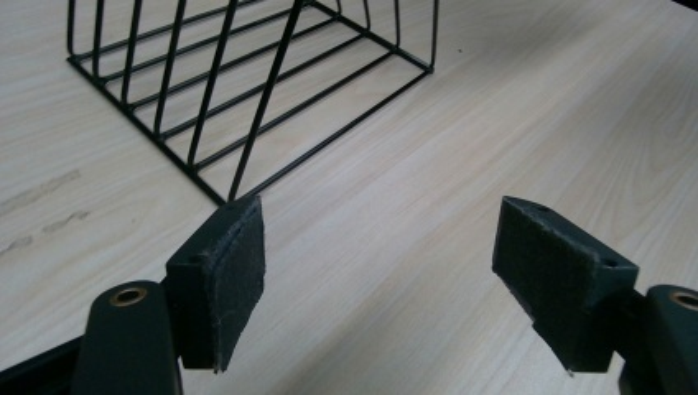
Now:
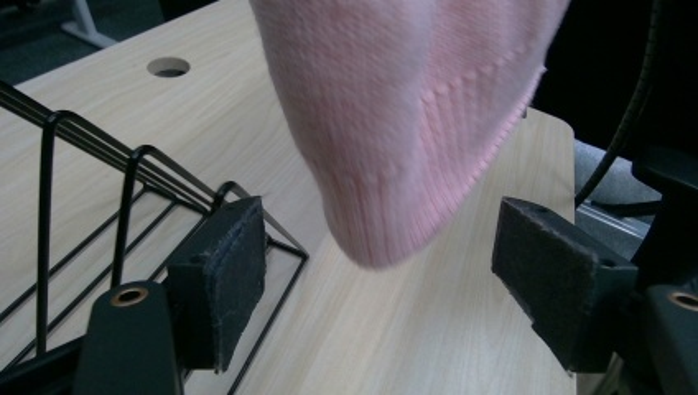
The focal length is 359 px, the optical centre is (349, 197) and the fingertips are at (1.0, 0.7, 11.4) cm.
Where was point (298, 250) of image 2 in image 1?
[427, 65]
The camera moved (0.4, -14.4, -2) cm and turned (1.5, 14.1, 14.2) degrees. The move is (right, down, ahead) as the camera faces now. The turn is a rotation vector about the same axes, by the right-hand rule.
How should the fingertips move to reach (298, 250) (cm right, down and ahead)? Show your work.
In image 1: (427, 65)
Lens distortion: small
Corrected for the turn = (427, 65) rotated by (-1.5, -14.1, -14.2) degrees = (305, 73)
Disparity in y = 73 - 250 = -177 px
Pixels from centre = 73 - 197 = -124 px
Depth = (focal length * move down - pixels from centre * move ahead) / disparity = (359 * (-14.4) - (-124) * (-2)) / (-177) = (-5169.6 - 248) / (-177) = -5417.6 / (-177) = 30.6 cm
Right of the camera = (x - centre x) * depth / focal length = (298 - 349) * 30.6 / 359 = -4.3 cm
Down from the camera = (y - centre y) * depth / focal length = (250 - 197) * 30.6 / 359 = 4.5 cm
From the fingertips = (right, down, depth) - fingertips = (-4.3, 4.5, 30.6) - (1.0, 0.7, 11.4) = (-5.3, 3.8, 19.2) cm
Would closing now pinch that exact spot? no
